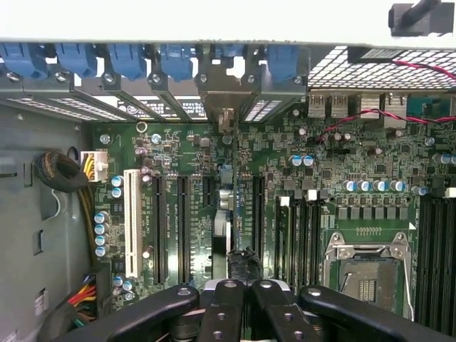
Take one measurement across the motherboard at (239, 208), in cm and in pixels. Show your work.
Actual size: about 27.6 cm
Opposite edges: (95, 204), (421, 214)
Size in the image = sqrt((421 - 95)^2 + (214 - 204)^2) = 326 px
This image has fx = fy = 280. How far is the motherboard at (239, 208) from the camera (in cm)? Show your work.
Depth = focal length * actual size / size in the image = 280 * 27.6 / 326 = 23.7 cm
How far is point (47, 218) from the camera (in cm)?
18.2
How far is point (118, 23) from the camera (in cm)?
7.9
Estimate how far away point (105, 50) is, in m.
0.11
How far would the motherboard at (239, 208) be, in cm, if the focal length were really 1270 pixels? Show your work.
Depth = focal length * actual size / size in the image = 1270 * 27.6 / 326 = 107.5 cm
